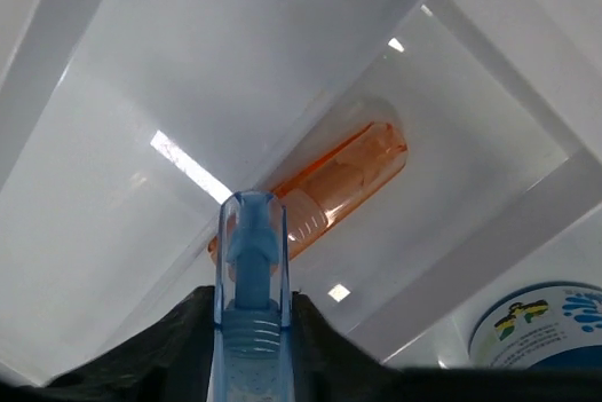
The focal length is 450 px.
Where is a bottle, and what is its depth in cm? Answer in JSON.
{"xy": [329, 188], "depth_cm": 16.3}
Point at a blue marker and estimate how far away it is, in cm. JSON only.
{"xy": [252, 370], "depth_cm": 13.8}
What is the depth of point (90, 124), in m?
0.171
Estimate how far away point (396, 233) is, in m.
0.176
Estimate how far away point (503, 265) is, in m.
0.177
